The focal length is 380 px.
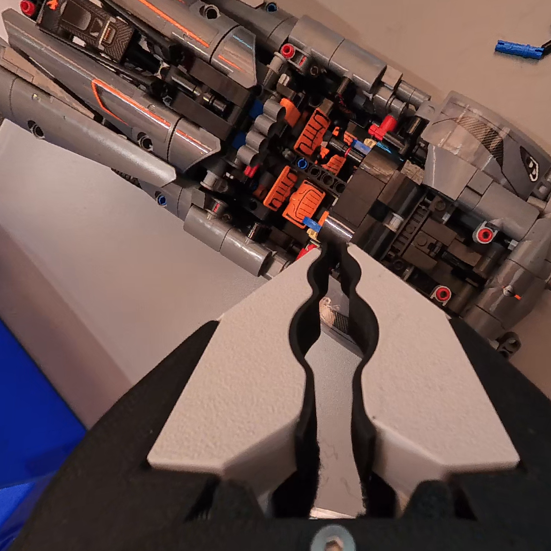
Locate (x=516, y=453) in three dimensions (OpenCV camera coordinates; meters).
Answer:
(0.042, 0.030, 0.057)

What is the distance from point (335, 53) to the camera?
17.9 centimetres

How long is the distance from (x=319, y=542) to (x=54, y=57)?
21.5 centimetres

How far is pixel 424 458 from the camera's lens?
5.9 cm

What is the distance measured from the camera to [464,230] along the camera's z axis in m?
0.17

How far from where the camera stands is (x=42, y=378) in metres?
0.31

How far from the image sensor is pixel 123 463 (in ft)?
0.22

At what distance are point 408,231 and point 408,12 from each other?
13.6 centimetres

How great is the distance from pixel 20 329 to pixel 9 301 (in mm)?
24

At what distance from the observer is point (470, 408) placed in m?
0.07

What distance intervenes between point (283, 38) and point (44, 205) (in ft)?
0.74

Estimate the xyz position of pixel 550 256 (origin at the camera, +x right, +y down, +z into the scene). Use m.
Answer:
(0.121, -0.008, 0.147)

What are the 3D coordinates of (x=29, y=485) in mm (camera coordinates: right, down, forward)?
(-136, 121, 241)

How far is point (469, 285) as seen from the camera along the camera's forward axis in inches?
6.48

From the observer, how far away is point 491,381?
7.1cm

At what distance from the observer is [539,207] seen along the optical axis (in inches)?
5.94
